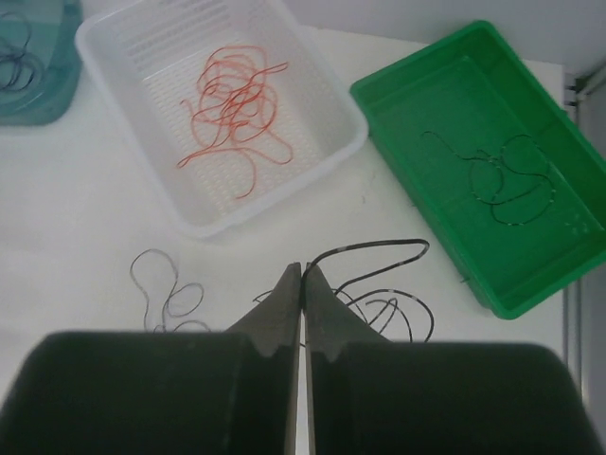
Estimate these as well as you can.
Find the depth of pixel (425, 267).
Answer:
527mm
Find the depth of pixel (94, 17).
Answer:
499mm
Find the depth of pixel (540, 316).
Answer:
513mm
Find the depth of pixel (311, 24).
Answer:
625mm
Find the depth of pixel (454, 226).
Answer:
535mm
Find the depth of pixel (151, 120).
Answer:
559mm
